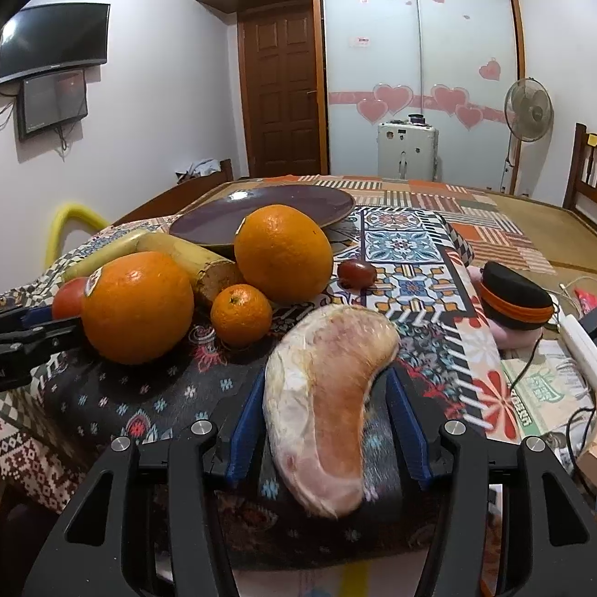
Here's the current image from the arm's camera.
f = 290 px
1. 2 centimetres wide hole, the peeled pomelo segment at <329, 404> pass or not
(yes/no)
No.
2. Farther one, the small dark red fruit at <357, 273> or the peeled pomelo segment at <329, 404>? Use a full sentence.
Depth comparison of the small dark red fruit at <357, 273> and the peeled pomelo segment at <329, 404>: the farther is the small dark red fruit.
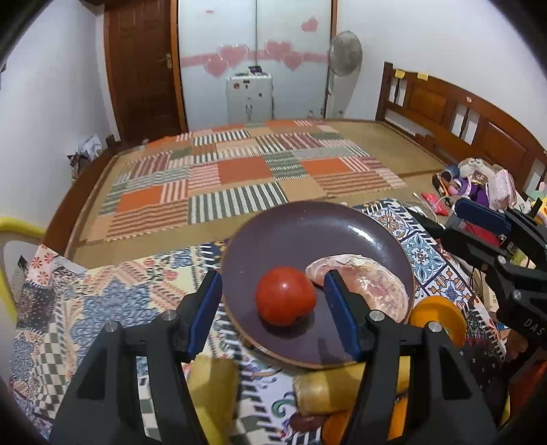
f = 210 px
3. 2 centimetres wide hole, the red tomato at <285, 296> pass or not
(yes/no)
No.
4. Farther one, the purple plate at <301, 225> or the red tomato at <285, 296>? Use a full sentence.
Depth comparison of the purple plate at <301, 225> and the red tomato at <285, 296>: the farther is the purple plate.
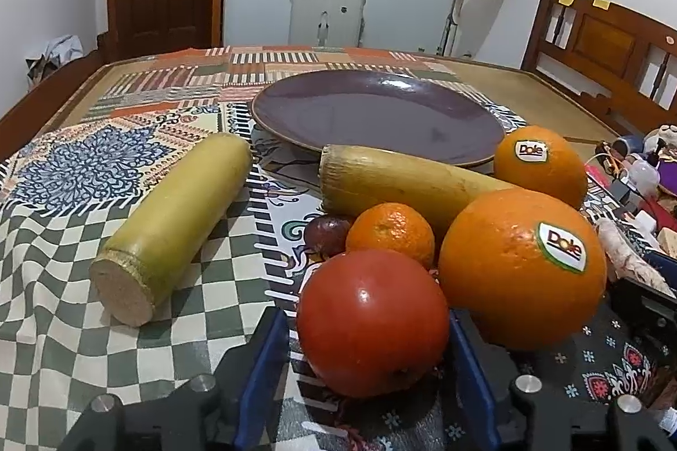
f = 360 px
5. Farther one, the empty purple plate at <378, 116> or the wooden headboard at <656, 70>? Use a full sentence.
Depth comparison of the empty purple plate at <378, 116> and the wooden headboard at <656, 70>: the farther is the wooden headboard.
